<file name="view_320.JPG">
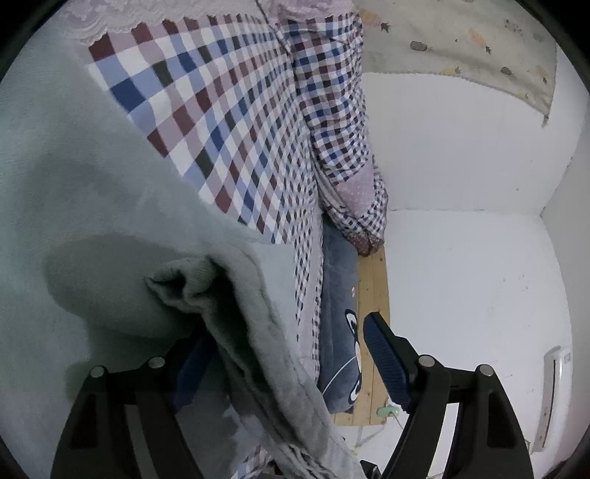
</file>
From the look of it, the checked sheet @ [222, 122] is 17 centimetres from the camera.
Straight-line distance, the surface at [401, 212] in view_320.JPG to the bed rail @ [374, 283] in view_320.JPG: 70 centimetres.
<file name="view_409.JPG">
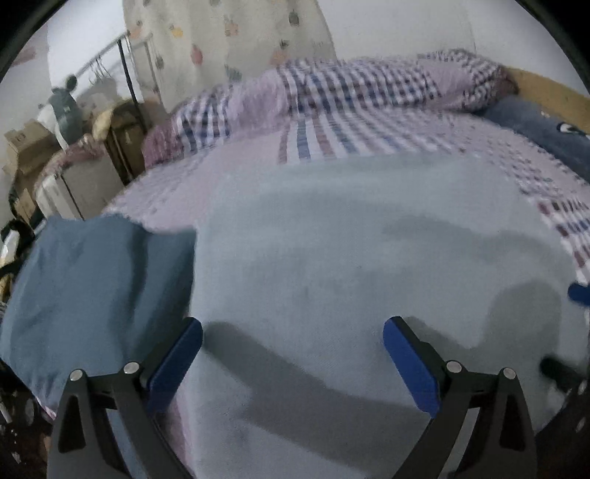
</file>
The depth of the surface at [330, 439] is 9 centimetres.
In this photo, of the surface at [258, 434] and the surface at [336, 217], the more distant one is the surface at [336, 217].
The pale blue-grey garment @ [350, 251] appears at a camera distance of 15 centimetres.
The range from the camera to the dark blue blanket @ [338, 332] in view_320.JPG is 92 centimetres.
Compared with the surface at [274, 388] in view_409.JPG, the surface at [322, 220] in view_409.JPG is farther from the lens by 6 centimetres.
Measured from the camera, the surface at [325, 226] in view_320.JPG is 124 centimetres away.
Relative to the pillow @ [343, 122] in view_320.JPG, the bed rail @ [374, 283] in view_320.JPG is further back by 71 centimetres.
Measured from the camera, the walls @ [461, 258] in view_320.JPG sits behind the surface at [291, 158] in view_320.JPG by 86 centimetres.
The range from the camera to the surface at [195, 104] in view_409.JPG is 70 centimetres.
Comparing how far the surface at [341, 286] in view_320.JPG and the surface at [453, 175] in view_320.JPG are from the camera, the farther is the surface at [453, 175] in view_320.JPG.
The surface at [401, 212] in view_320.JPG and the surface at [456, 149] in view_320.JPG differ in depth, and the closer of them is the surface at [456, 149] in view_320.JPG.
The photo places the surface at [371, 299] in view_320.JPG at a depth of 131 centimetres.
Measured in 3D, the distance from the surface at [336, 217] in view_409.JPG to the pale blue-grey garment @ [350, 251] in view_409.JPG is 3 centimetres.
